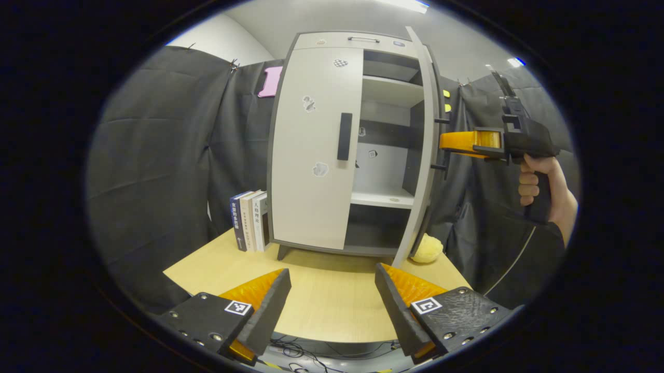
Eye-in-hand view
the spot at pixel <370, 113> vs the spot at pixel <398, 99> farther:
spot at pixel <370, 113>
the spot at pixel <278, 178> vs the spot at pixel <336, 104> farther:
spot at pixel <278, 178>
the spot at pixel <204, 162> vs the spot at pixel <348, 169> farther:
spot at pixel <204, 162>
